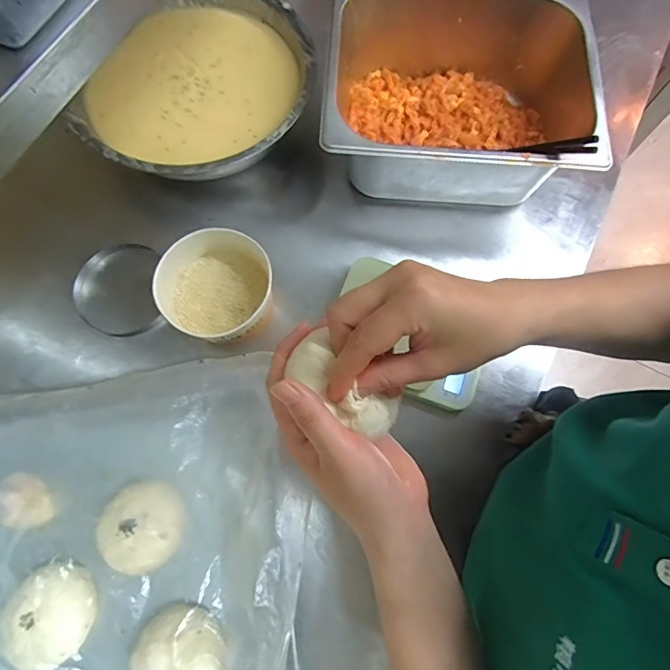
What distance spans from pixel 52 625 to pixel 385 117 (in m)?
0.707

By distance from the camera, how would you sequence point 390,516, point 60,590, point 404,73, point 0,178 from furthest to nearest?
point 404,73 > point 0,178 > point 60,590 > point 390,516

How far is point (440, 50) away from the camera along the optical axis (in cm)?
64.0

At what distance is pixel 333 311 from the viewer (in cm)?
26.4

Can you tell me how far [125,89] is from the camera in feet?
1.997

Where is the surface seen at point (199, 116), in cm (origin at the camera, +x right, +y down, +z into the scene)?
(-17.8, -29.1, 59.8)

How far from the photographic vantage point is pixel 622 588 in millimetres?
207

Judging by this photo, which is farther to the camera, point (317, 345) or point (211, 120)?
point (211, 120)

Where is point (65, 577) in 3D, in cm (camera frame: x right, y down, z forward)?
(-26.3, 23.7, 47.8)

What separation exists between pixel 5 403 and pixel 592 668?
1.784 feet

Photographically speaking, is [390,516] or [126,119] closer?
[390,516]

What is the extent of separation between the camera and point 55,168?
627 mm

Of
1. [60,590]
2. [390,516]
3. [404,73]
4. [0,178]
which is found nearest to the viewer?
[390,516]

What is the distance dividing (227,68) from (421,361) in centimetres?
55.4

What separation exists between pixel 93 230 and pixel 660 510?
0.722m

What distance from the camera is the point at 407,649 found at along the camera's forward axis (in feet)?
0.906

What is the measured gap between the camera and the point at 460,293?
25.3cm

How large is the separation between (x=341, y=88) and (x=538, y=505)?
1.842ft

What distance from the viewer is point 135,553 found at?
0.488m

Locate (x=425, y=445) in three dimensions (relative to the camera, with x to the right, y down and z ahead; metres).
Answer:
(0.114, 0.136, 0.567)

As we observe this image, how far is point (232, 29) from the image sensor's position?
2.072 feet

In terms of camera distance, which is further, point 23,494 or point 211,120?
point 211,120

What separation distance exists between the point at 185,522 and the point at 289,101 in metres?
0.525
